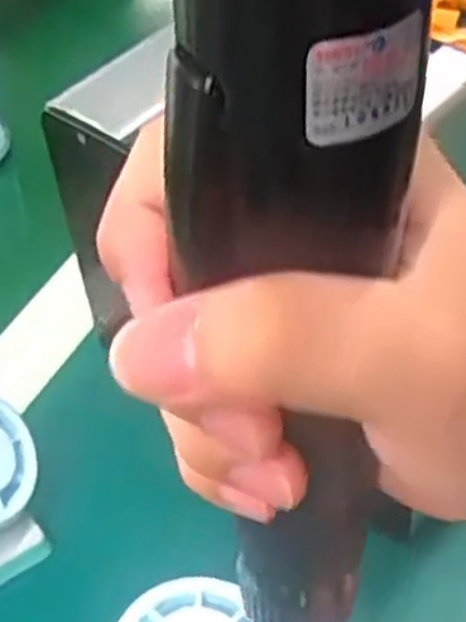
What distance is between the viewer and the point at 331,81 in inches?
5.64

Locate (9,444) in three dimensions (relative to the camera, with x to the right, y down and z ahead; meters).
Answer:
(-0.090, 0.055, 0.397)

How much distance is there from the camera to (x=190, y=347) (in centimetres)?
16.2

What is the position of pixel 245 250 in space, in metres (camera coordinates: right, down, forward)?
(0.002, -0.010, 0.175)

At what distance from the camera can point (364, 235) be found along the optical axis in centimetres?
17.5

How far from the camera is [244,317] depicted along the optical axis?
0.518 ft

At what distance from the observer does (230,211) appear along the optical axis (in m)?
0.171

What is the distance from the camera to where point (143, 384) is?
16.6cm

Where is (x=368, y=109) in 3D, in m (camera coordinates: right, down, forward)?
(0.020, -0.030, 0.148)

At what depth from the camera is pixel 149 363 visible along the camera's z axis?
0.166 m

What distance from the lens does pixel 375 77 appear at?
145 millimetres

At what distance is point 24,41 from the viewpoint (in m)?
0.876
